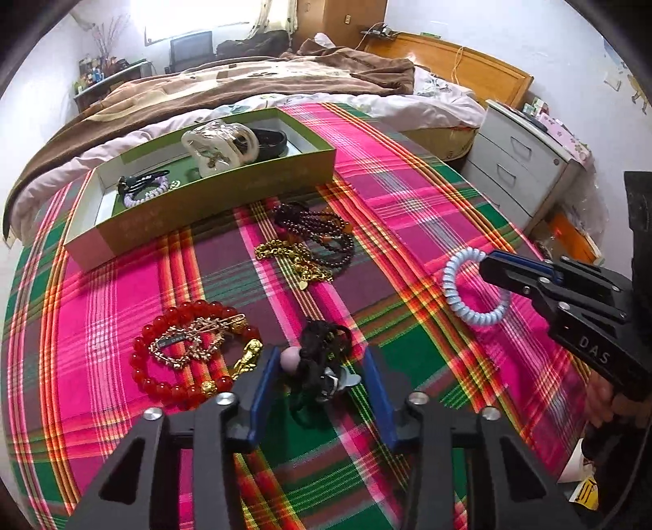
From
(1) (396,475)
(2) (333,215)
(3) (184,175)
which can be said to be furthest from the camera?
(3) (184,175)

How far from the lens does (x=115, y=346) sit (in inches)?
4.55

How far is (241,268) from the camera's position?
15.8 centimetres

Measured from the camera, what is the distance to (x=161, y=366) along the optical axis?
0.115 meters

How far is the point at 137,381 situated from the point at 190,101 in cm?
78.7

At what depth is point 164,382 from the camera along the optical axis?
0.358 ft

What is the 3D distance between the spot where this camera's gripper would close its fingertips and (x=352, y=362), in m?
0.017

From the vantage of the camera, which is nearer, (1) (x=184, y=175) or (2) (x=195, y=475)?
(2) (x=195, y=475)

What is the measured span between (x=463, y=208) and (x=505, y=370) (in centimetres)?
16.8

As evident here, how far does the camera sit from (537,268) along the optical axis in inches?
4.61

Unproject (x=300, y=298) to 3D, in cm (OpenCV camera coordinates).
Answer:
(-1.4, 0.8, 15.0)

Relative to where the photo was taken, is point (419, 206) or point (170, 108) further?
point (170, 108)

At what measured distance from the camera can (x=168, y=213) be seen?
15.6 cm

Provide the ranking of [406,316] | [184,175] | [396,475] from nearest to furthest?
[396,475]
[406,316]
[184,175]

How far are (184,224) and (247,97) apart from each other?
2.001ft

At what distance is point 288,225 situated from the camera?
0.163 m

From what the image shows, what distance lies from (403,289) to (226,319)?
4.38 inches

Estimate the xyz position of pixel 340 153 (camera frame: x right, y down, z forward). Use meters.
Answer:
(0.019, -0.150, 0.256)

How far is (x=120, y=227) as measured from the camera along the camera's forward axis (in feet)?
0.450

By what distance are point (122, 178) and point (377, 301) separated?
0.281m

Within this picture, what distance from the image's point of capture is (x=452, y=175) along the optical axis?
0.867 feet

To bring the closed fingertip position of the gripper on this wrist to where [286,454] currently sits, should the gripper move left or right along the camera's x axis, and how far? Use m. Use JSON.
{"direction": "left", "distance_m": 0.018}

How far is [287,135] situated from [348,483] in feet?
1.058

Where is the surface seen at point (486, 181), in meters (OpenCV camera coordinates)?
(0.677, -0.433, 0.813)

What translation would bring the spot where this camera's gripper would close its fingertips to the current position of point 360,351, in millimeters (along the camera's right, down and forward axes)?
(21, 2, 4)

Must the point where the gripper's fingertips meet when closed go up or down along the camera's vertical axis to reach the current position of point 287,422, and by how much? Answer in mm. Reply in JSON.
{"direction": "down", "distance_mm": 32}

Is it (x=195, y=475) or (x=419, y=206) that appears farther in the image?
(x=419, y=206)
